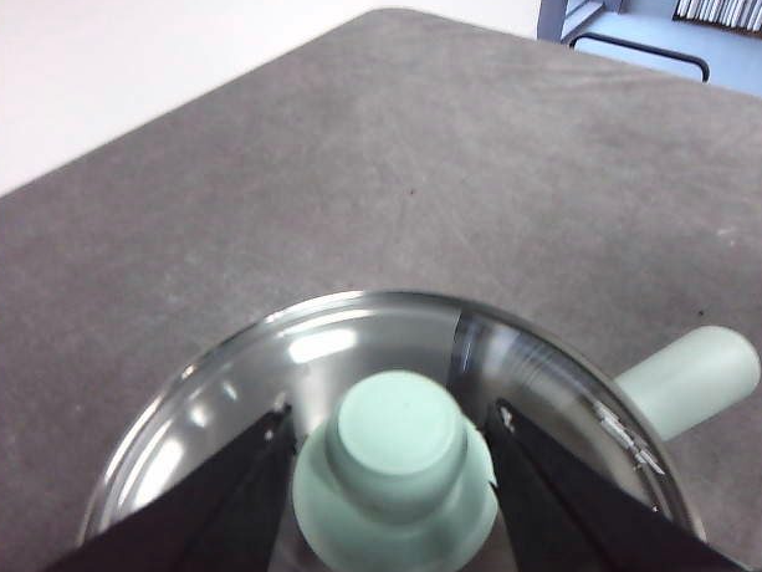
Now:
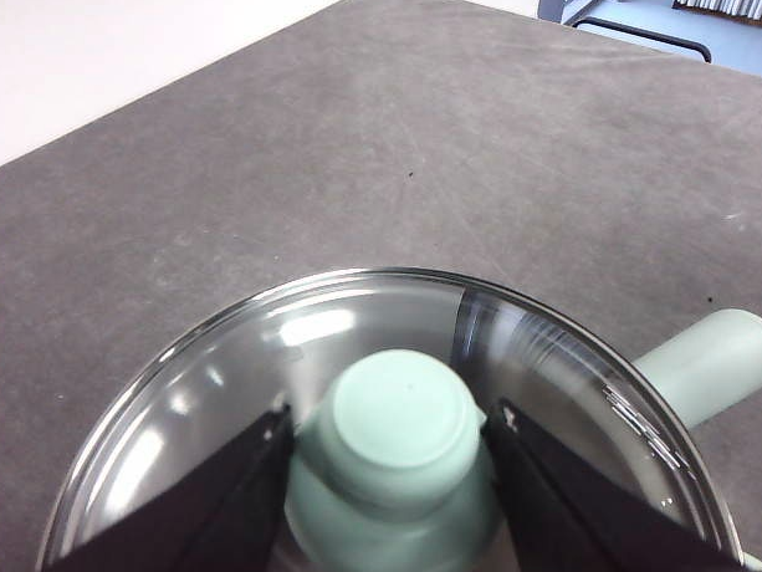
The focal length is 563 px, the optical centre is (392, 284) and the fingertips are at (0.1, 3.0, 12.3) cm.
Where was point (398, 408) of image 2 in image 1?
[396, 424]
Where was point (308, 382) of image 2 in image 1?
[315, 395]
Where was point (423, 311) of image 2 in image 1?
[422, 331]
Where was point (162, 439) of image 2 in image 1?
[181, 449]
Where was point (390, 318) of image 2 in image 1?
[391, 338]
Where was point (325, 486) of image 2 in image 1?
[331, 491]
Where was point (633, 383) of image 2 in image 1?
[616, 401]
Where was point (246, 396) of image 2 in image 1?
[256, 406]
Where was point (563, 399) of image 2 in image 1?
[554, 412]
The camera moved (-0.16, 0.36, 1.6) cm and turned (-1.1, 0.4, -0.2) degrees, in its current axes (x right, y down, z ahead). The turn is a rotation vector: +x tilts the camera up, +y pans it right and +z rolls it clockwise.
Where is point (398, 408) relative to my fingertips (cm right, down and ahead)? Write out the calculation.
Match in image 1: (396, 424)
Lens distortion: small
Corrected for the turn = (396, 424) rotated by (1.1, -0.4, 0.2) degrees = (392, 413)
Disparity in x = 392 - 398 = -6 px, too small to triangulate
Depth by eye ≈ 10.4 cm
Right of the camera = (x - centre x) · depth / focal length = (398 - 392) · 10.4 / 563 = 0.1 cm
Down from the camera = (y - centre y) · depth / focal length = (408 - 284) · 10.4 / 563 = 2.3 cm
Offset = (right, down, depth) - fingertips = (0.1, 2.3, 10.4) - (0.1, 3.0, 12.3) = (0.0, -0.7, -1.9) cm
Between the fingers? maybe
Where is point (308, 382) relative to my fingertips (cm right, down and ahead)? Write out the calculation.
Match in image 1: (315, 395)
Lens distortion: small
Corrected for the turn = (315, 395) rotated by (1.1, -0.4, 0.2) degrees = (311, 384)
Disparity in x = 311 - 308 = 3 px, too small to triangulate
Depth by eye ≈ 17.8 cm
Right of the camera = (x - centre x) · depth / focal length = (308 - 392) · 17.8 / 563 = -2.7 cm
Down from the camera = (y - centre y) · depth / focal length = (382 - 284) · 17.8 / 563 = 3.1 cm
Offset = (right, down, depth) - fingertips = (-2.7, 3.1, 17.8) - (0.1, 3.0, 12.3) = (-2.8, 0.1, 5.5) cm
Between the fingers? no
